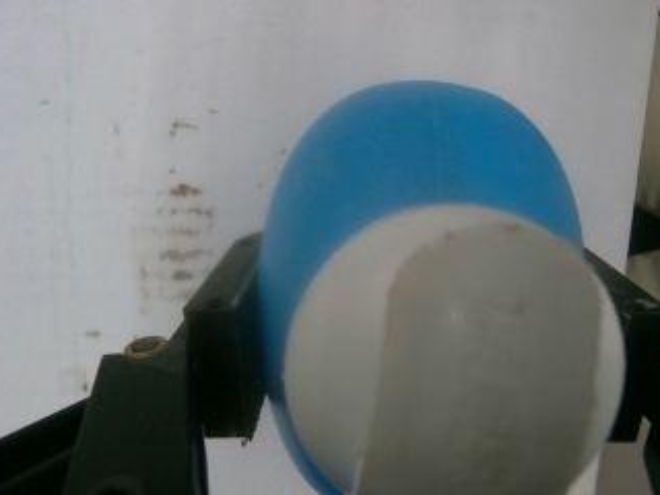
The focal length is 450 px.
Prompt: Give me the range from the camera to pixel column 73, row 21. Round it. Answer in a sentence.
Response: It's 0.24 meters away.

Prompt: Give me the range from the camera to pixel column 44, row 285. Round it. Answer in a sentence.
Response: It's 0.25 meters away.

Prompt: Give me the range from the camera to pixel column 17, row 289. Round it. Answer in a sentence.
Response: It's 0.26 meters away.

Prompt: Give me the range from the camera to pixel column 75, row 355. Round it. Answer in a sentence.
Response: It's 0.26 meters away.

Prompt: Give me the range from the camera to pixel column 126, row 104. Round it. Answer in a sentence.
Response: It's 0.24 meters away.

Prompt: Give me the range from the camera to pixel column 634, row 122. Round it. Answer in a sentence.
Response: It's 0.22 meters away.

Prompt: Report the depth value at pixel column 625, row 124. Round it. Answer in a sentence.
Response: Its depth is about 0.22 meters.

